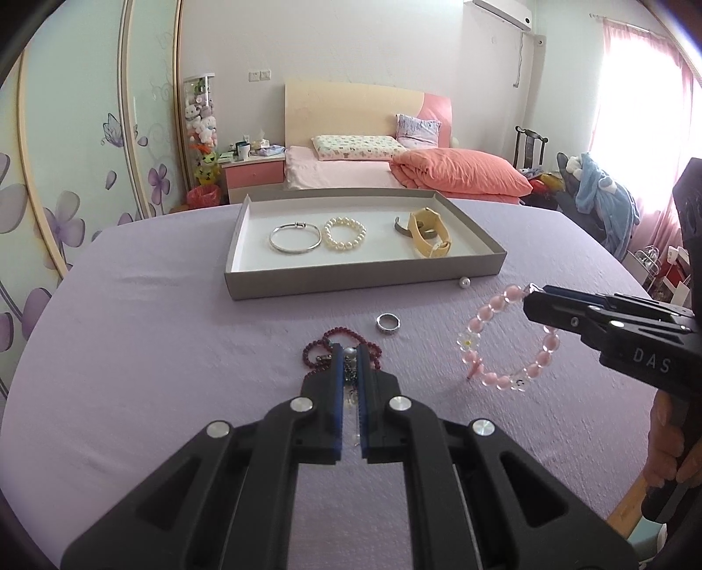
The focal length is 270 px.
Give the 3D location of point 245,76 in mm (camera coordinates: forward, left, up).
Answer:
(1496, 810, 1623)

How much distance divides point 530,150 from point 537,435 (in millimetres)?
2823

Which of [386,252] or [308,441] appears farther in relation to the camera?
[386,252]

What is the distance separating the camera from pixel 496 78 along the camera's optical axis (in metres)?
1.834

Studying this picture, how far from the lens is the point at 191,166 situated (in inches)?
69.23

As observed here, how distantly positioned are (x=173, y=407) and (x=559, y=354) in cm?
36.9

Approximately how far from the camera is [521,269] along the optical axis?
334 millimetres

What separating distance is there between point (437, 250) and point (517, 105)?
3.168m

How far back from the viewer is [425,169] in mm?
1140

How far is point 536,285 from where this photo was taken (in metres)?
0.310

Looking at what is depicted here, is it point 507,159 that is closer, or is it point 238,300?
point 238,300

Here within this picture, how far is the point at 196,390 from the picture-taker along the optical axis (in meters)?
0.178

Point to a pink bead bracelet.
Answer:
(504, 337)

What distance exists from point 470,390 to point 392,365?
70 mm

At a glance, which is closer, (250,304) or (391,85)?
(250,304)

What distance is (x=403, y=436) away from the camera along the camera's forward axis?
6.6cm

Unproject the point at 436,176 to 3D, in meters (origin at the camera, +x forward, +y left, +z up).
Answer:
(1.126, -0.400, 0.504)

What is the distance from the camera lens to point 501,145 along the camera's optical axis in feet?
7.749
